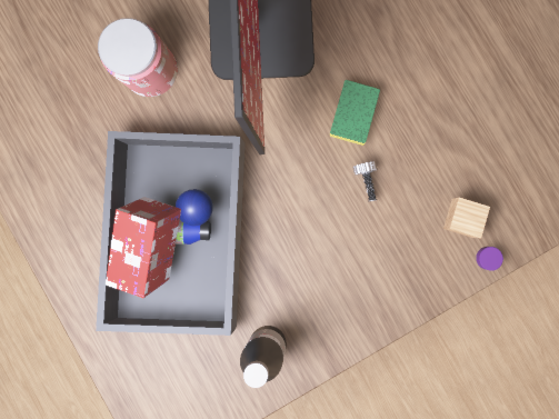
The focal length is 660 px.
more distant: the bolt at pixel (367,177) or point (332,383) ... Point (332,383)
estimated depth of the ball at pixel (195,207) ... 39.0 inches
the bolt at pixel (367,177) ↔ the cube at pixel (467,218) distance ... 6.7 inches
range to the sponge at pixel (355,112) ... 41.1 inches
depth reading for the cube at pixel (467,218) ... 39.6 inches
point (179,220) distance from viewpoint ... 40.8 inches
